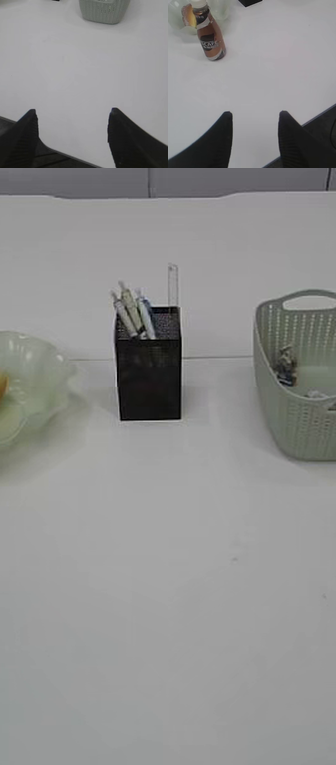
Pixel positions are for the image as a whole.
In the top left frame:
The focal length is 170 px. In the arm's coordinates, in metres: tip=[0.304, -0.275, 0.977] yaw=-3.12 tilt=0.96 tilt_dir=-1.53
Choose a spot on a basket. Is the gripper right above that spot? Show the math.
Basket: at (103, 10)
Going straight down, the gripper lands at: (73, 153)
Offset right in the image ~ 0.088 m
Offset up in the image ~ 0.364 m
Image right, in the arm's axes = (cos(yaw), sin(yaw)) = (cos(-3.12), sin(-3.12)) = (-1.000, -0.022)
Image up, in the arm's axes = (-sin(yaw), cos(yaw)) = (0.022, -1.000)
Move = offset right * image right + offset up * image up = 0.088 * (-1.000, -0.022) + 0.364 * (0.022, -1.000) = (-0.080, -0.366) m
New position = tip + move = (0.304, -0.275) + (-0.080, -0.366) = (0.224, -0.641) m
Distance to move = sqrt((-0.080)**2 + (-0.366)**2) = 0.375 m
Lined up (within 0.02 m)? 0.375 >= 0.02, so no
